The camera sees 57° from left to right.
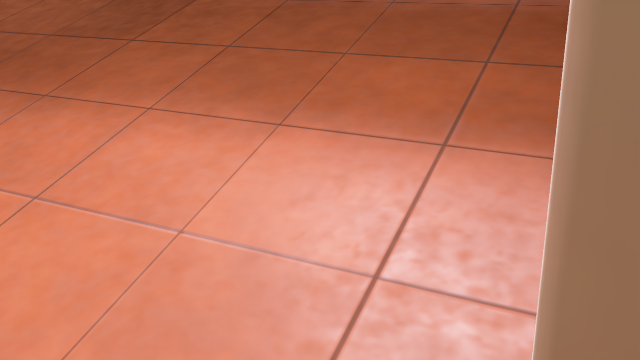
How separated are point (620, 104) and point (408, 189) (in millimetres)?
902

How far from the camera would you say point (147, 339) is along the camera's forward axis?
2.870 ft

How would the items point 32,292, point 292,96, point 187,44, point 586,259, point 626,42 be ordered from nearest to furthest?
1. point 626,42
2. point 586,259
3. point 32,292
4. point 292,96
5. point 187,44

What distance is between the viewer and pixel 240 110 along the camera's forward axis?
1421 mm

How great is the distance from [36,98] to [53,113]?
14.2cm

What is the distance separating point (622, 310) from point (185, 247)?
0.884 m

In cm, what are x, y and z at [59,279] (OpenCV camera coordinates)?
(-44.7, 17.1, 101.3)

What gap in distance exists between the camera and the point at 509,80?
1354 millimetres

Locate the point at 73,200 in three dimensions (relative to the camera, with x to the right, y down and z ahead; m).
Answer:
(-0.503, 0.042, 1.205)

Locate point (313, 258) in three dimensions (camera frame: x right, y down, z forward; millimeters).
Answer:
(-11, 128, 966)

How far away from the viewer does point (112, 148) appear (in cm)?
135.8

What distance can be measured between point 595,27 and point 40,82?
1.829 m

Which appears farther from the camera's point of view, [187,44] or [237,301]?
[187,44]

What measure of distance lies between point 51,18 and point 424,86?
5.173 feet

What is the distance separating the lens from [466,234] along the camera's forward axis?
3.152 feet

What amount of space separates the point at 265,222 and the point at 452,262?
0.340 m

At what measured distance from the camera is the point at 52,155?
1372mm

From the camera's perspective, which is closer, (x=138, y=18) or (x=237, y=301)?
(x=237, y=301)

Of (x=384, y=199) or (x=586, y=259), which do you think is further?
(x=384, y=199)

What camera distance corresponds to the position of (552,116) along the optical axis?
3.961 ft

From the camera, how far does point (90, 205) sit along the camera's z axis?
1182mm

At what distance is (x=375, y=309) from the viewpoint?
86.0 cm

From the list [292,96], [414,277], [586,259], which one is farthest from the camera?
[292,96]
